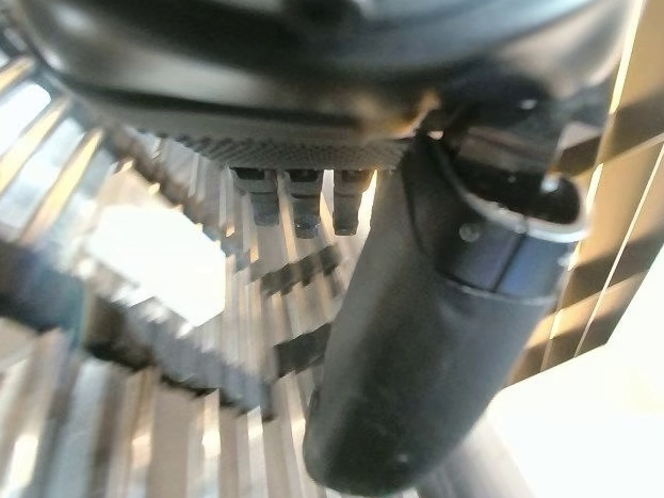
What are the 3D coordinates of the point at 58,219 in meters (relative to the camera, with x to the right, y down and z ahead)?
(-0.098, -0.011, 0.122)

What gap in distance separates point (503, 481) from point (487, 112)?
160 millimetres

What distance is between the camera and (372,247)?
6.4 cm

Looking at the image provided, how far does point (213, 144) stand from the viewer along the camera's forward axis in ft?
0.226

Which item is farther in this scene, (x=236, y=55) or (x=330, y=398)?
(x=330, y=398)

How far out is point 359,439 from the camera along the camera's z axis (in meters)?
0.073

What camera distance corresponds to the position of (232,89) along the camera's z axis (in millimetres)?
52

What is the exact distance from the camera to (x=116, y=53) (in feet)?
0.156

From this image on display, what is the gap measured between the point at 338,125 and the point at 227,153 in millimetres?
30

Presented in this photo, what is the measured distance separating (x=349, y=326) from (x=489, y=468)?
0.125 metres

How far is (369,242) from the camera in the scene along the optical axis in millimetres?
65

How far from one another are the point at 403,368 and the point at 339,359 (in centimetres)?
1.8

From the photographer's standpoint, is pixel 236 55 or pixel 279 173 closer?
pixel 236 55

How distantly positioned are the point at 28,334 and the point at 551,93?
0.141m

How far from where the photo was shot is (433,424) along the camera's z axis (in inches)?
2.62

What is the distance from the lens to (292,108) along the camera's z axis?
0.054 m

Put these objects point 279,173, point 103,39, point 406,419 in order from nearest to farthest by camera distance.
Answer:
1. point 103,39
2. point 406,419
3. point 279,173

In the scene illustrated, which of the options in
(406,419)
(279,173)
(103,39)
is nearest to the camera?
(103,39)

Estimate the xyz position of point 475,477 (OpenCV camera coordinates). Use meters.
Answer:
(0.063, 0.100, 0.136)

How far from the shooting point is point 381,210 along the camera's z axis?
2.40 inches

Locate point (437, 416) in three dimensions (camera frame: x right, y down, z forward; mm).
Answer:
(22, 35, 66)

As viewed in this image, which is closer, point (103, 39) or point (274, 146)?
point (103, 39)

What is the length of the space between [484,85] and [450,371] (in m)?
0.049
